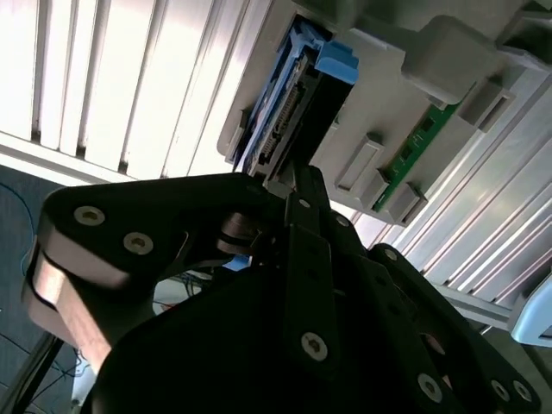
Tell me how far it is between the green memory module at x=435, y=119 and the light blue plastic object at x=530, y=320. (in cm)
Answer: about 29.0 cm
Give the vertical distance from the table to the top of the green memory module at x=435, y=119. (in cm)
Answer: about 2.9 cm
